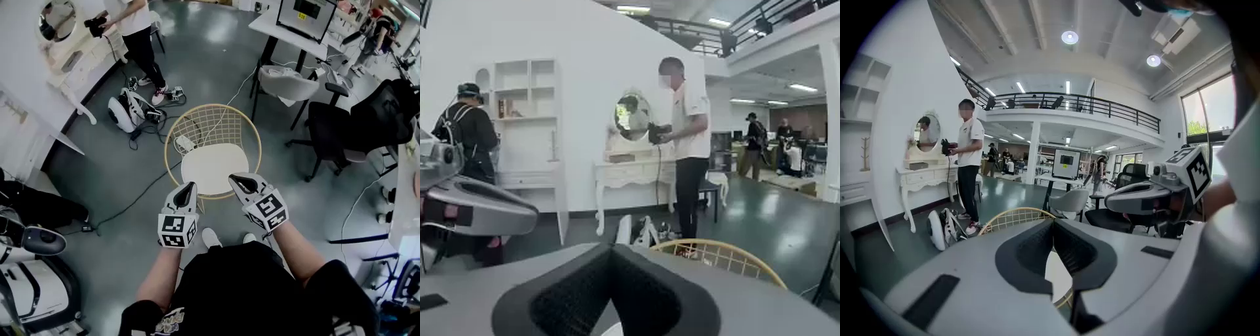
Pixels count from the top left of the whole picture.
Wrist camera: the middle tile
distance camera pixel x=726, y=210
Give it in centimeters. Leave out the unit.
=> 242.1
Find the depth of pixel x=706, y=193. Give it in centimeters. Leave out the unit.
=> 251.9
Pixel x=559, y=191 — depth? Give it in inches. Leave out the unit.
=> 69.0
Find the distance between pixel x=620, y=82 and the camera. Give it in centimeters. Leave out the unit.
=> 207.1
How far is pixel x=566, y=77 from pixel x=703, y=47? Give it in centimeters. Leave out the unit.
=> 388.5
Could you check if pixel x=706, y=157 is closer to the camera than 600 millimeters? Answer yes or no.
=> no
